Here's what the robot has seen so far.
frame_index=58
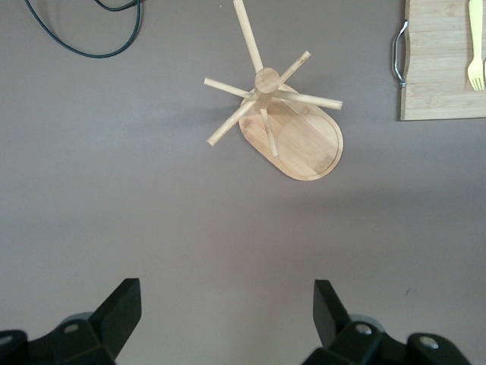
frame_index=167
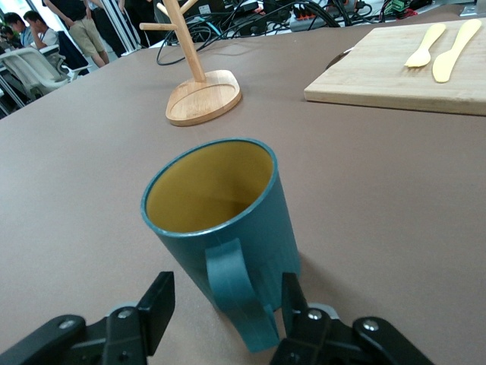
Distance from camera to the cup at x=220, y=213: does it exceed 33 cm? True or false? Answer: False
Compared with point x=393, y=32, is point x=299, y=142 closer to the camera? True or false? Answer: True
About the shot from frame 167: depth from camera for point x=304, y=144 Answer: About 33.9 cm
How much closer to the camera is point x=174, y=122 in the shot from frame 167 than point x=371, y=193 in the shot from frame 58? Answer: 10.7 cm
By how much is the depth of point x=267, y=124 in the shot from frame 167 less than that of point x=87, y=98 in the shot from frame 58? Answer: 17.1 cm
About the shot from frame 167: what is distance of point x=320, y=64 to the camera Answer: About 51.4 cm
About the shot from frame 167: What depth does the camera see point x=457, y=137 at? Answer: About 27.6 cm
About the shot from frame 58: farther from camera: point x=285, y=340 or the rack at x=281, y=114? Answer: Point x=285, y=340
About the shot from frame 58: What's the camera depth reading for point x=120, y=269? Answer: About 62.7 cm
